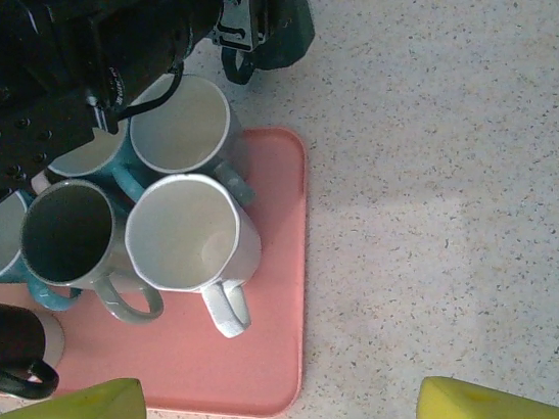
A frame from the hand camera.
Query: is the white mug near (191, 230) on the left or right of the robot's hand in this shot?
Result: left
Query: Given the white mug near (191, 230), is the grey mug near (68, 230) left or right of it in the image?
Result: left
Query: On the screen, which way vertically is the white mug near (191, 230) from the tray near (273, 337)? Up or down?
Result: up
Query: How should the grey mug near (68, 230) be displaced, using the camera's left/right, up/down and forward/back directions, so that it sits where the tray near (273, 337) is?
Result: 16.8 cm right, 9.5 cm down and 3.3 cm forward
